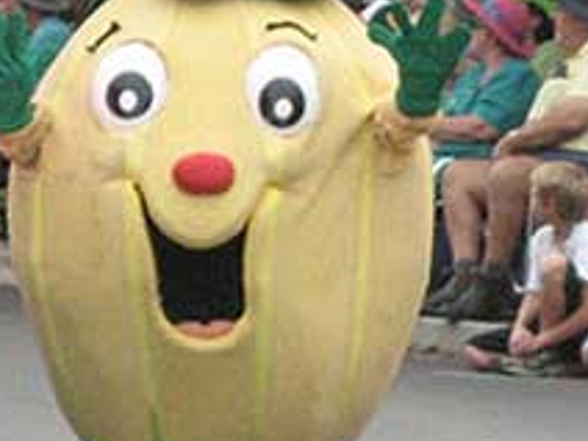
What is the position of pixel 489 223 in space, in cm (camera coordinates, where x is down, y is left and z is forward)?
(1, -84, 2130)

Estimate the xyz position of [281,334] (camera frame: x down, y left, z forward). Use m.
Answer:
(0.24, 0.03, 10.33)

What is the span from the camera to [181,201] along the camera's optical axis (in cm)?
1028

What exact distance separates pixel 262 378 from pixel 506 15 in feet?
38.5

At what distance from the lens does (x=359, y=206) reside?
10431mm

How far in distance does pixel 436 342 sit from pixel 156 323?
432 inches

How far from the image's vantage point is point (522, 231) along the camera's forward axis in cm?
2123

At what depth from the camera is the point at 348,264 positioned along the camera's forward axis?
10.4 m

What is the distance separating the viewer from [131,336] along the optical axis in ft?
33.9

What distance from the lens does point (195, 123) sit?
10.3 metres

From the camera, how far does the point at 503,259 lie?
2122 cm

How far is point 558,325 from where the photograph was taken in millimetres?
19901

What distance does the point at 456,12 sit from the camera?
21.8 meters

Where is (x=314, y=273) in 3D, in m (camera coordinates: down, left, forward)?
(0.11, -0.04, 10.35)
